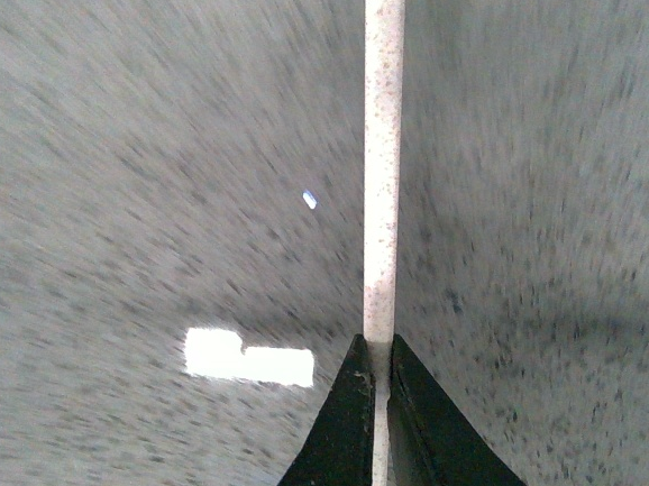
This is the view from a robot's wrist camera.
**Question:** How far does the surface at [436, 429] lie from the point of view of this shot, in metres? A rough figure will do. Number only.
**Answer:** 0.07

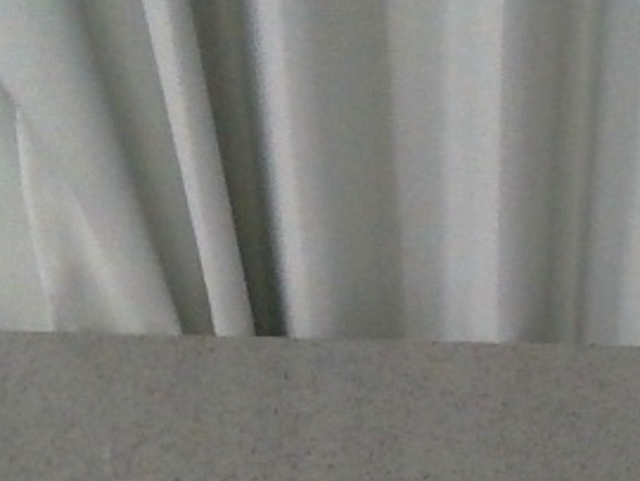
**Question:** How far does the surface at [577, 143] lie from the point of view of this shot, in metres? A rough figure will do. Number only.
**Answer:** 0.66

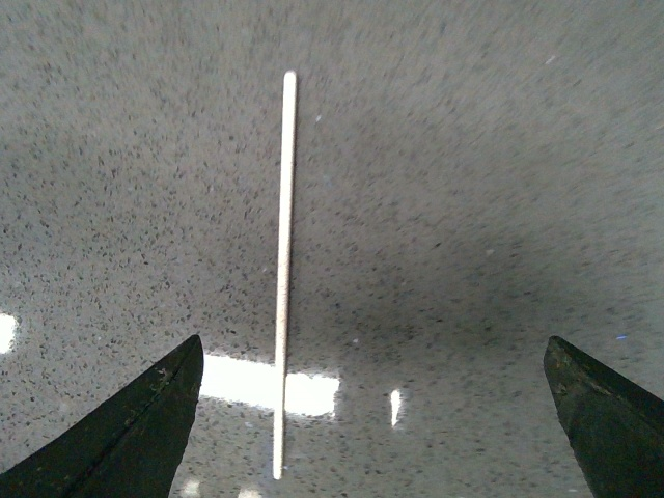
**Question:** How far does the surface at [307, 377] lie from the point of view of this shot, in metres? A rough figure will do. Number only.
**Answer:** 0.23

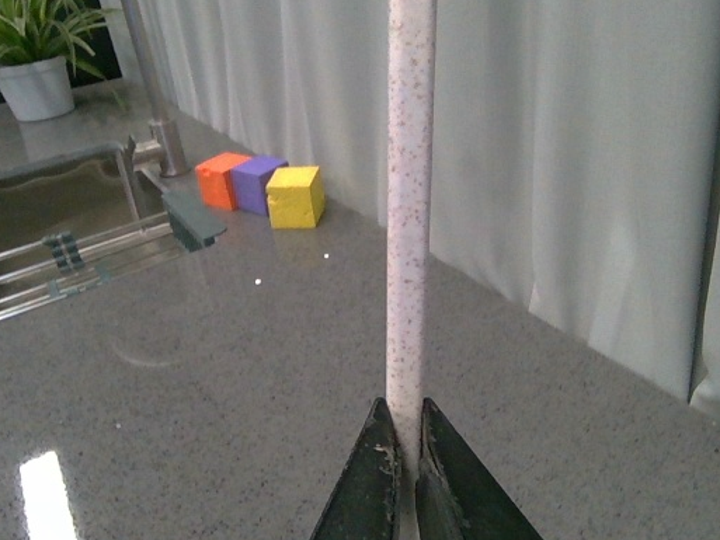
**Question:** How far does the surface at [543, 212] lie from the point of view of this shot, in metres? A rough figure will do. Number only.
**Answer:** 0.50

